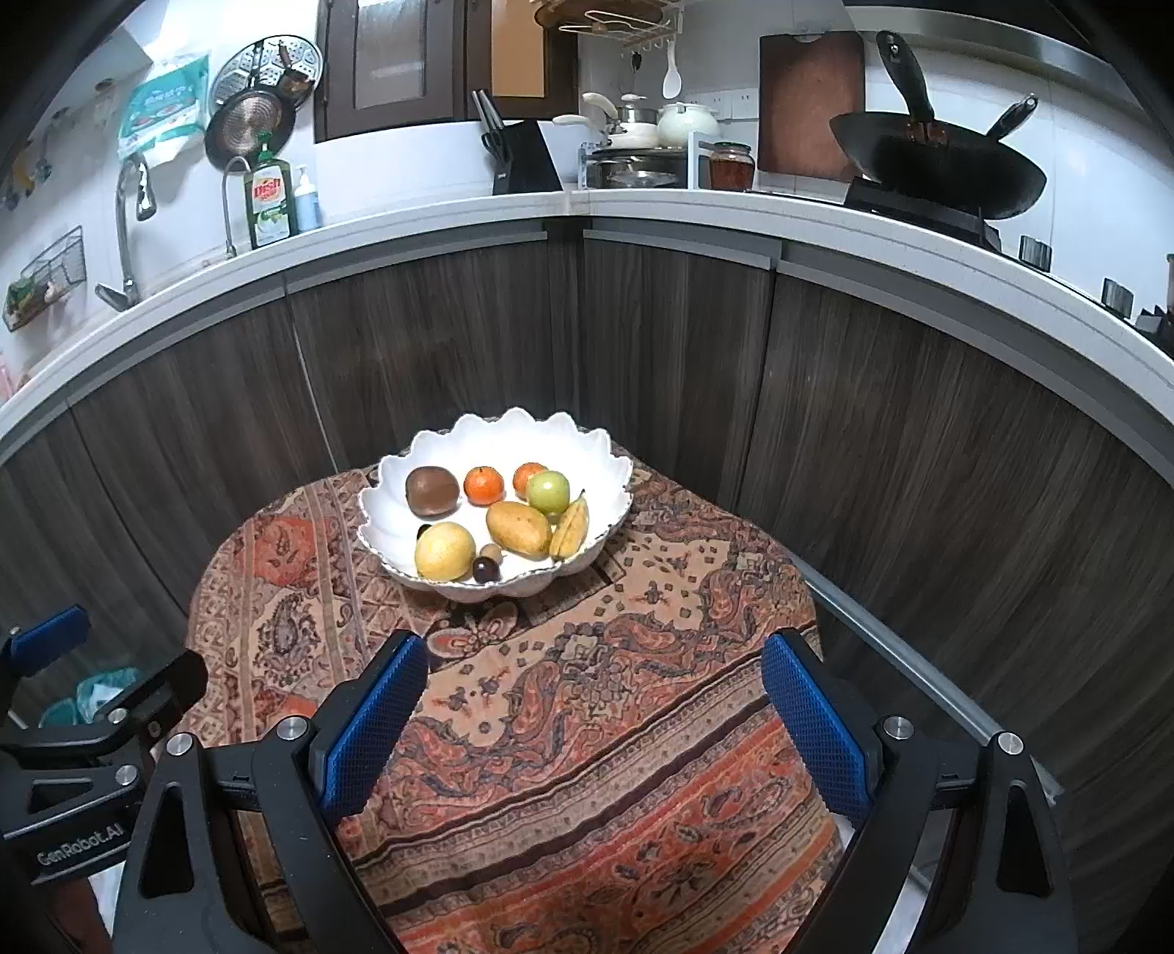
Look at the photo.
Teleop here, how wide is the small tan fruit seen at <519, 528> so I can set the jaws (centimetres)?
4.7
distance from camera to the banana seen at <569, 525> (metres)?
0.437
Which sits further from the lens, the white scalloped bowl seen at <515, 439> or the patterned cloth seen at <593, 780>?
white scalloped bowl
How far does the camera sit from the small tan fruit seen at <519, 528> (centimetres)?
43.5
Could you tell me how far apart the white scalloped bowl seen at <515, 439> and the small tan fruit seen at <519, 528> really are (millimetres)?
161
